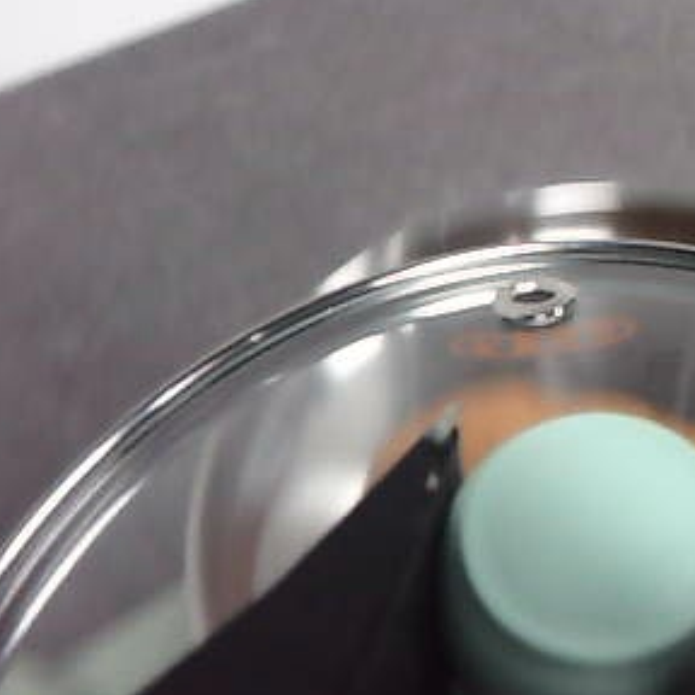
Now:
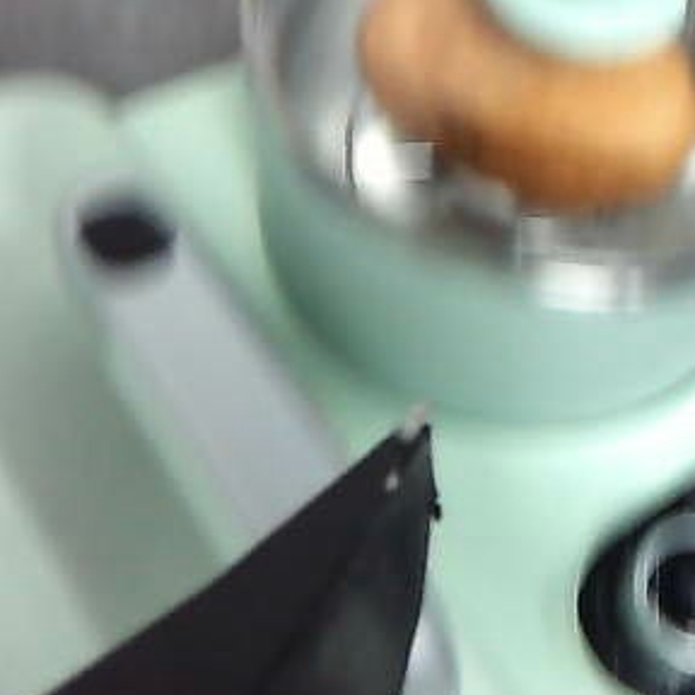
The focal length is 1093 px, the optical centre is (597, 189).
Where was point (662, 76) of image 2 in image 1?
out of view
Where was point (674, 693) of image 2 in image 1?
out of view
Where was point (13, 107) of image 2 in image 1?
out of view
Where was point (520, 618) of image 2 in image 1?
out of view
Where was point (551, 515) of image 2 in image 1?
out of view
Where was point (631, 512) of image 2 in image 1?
out of view
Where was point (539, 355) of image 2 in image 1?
out of view
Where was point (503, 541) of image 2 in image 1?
out of view
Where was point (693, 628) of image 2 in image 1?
out of view
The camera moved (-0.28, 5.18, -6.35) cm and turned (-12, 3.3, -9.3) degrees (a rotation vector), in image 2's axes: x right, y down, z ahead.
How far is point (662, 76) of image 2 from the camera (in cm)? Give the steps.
Same point in image 1: out of view, so can't triangulate
Depth by eye: about 28.4 cm
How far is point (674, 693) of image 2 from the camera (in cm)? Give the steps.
Same point in image 1: out of view, so can't triangulate
Depth by eye: about 26.4 cm
